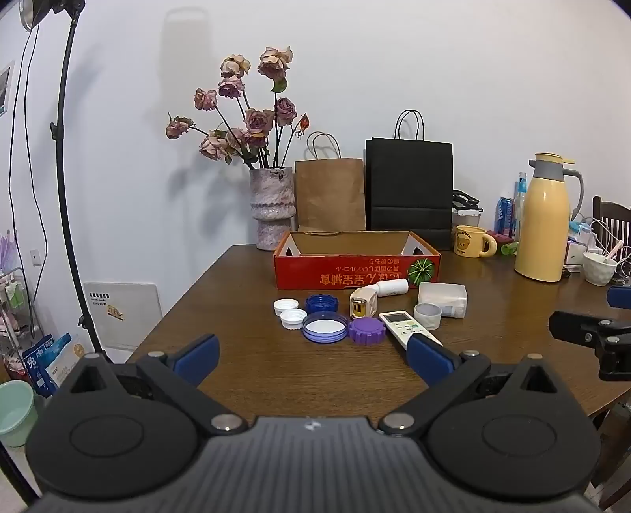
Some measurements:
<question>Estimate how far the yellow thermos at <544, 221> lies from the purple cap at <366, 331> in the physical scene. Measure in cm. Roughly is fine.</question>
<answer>53 centimetres</answer>
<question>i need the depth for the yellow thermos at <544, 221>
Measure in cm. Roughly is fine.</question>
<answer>54 centimetres</answer>
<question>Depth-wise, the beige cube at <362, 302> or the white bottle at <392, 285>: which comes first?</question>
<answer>the beige cube</answer>
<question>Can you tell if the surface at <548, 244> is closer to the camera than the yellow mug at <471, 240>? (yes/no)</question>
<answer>yes</answer>
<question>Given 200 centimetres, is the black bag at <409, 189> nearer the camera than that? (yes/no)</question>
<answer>yes</answer>
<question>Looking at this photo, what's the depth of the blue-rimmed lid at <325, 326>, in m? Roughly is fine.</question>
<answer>0.43 metres</answer>
